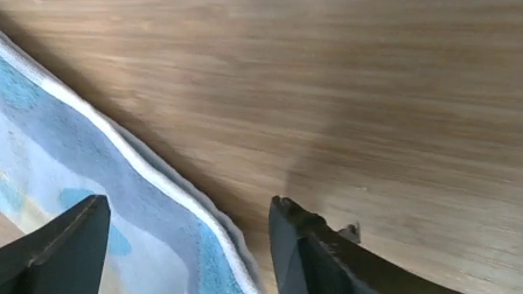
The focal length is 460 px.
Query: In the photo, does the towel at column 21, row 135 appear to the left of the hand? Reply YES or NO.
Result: YES
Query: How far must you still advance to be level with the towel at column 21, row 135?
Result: About 7.1 cm, forward only.
